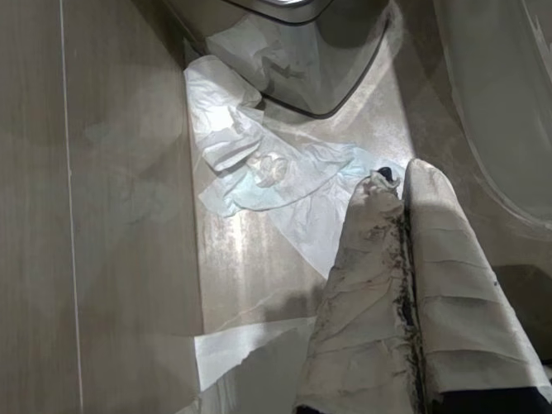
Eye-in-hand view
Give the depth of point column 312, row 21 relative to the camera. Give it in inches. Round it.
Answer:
The depth of point column 312, row 21 is 17 inches.
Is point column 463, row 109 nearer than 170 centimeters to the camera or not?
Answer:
Yes.
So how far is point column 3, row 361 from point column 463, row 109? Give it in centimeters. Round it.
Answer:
Measured point to point, point column 3, row 361 and point column 463, row 109 are 59 centimeters apart.
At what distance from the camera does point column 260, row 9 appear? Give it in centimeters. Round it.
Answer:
In this image, the depth of point column 260, row 9 is roughly 42 centimeters.
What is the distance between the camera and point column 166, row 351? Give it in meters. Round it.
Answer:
Point column 166, row 351 sits 0.60 meters from the camera.
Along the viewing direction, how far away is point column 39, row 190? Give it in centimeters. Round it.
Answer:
Point column 39, row 190 is at a depth of 41 centimeters.
